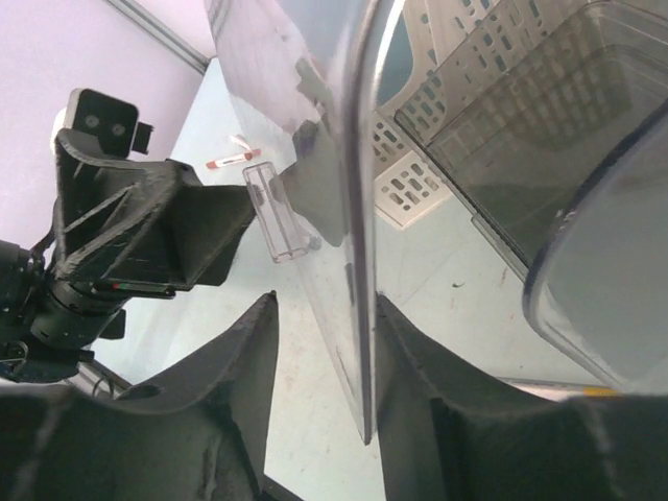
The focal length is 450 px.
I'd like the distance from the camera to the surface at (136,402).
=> Approximately 2.6in
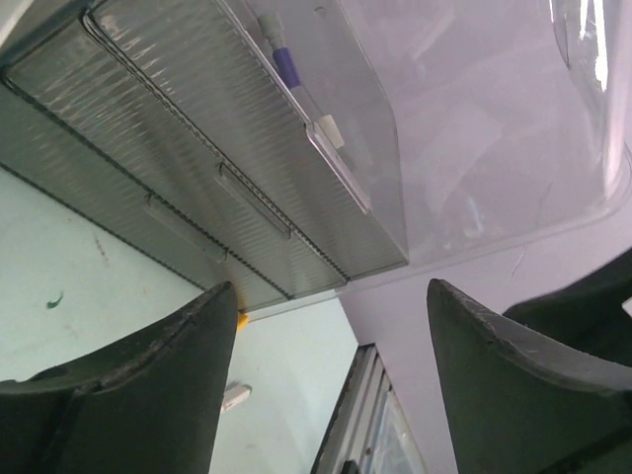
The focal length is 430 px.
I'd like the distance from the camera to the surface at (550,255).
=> Approximately 21.5in
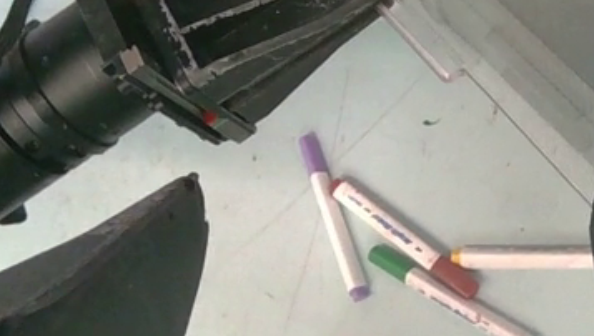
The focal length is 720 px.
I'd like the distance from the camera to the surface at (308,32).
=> Approximately 10.8in
